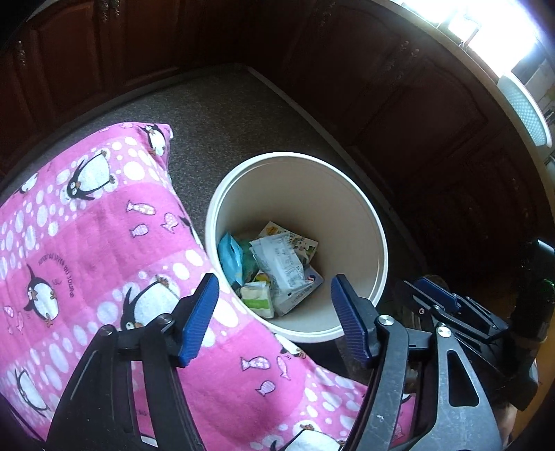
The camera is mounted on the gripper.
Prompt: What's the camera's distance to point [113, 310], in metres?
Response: 0.107m

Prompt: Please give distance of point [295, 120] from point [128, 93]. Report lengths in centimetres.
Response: 92.4cm

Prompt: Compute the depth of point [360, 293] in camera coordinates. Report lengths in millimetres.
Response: 301mm

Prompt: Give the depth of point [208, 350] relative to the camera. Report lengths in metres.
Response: 0.117m

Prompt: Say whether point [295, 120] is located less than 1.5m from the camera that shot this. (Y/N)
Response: Y

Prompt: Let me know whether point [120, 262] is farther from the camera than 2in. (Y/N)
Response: Y

